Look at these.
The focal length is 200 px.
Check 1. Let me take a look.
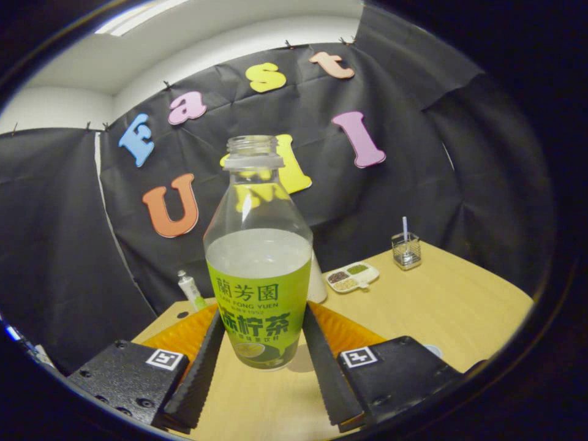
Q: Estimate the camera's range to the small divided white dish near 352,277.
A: 0.581 m
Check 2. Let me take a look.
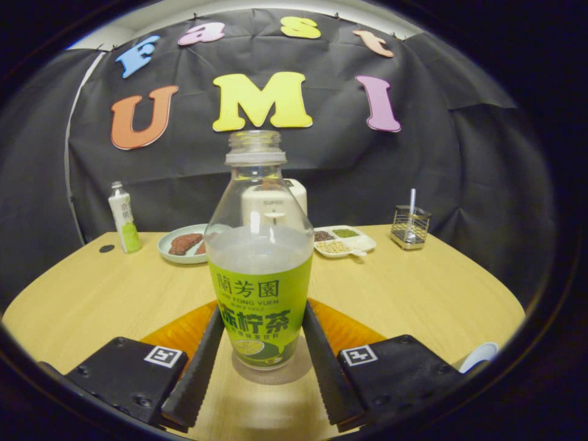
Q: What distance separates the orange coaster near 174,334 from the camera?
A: 0.076 m
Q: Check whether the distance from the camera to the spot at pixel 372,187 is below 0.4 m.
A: nope
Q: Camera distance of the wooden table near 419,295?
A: 0.257 m
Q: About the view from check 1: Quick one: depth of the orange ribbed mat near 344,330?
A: 0.096 m
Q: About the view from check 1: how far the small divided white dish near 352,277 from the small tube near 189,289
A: 0.532 m
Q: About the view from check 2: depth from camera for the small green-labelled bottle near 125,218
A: 0.344 m
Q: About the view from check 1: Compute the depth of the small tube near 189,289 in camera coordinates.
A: 0.552 m
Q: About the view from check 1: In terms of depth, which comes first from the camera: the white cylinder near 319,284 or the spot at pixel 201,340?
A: the spot at pixel 201,340
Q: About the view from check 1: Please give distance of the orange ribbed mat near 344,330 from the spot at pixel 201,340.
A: 0.083 m
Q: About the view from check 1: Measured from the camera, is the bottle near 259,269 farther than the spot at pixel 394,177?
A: nope
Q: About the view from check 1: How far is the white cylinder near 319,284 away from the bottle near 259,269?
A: 0.442 m
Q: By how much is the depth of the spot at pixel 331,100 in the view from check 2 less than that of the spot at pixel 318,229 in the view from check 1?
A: 0.241 m
